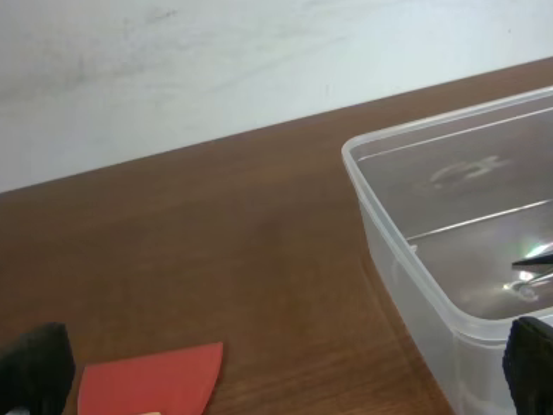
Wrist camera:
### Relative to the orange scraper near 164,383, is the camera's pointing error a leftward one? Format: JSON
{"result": "no"}

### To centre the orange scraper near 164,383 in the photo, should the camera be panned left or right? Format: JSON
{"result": "left"}

